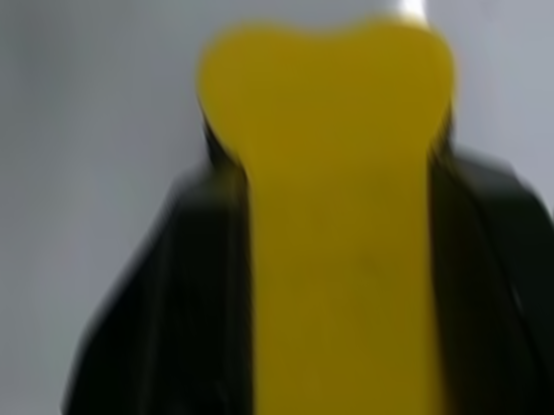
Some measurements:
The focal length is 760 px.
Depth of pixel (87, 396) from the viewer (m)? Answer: 0.065 m
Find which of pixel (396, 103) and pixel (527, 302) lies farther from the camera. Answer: Pixel (396, 103)
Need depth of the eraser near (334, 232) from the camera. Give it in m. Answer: 0.096 m
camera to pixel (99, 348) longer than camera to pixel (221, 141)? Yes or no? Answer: No
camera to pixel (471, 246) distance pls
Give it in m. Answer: 0.079 m
